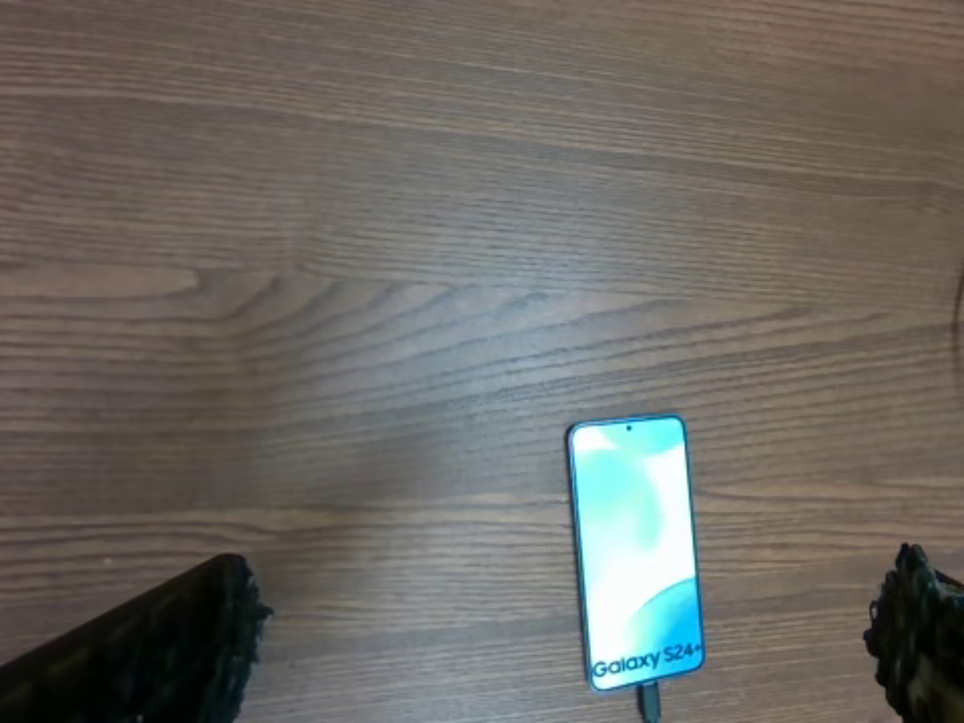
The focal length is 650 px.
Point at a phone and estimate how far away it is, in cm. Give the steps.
Pixel: (629, 458)
Opposite edges: (625, 420), (648, 682)
Size in the image = √((648 − 625)² + (682 − 420)²) = 263 px
Actual size ≈ 15.8 cm
Distance from the camera = focal length × actual size ÷ size in the image = 650 × 15.8 ÷ 263 = 39.0 cm
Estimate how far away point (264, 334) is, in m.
0.345
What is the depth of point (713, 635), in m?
0.416
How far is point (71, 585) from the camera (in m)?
0.312
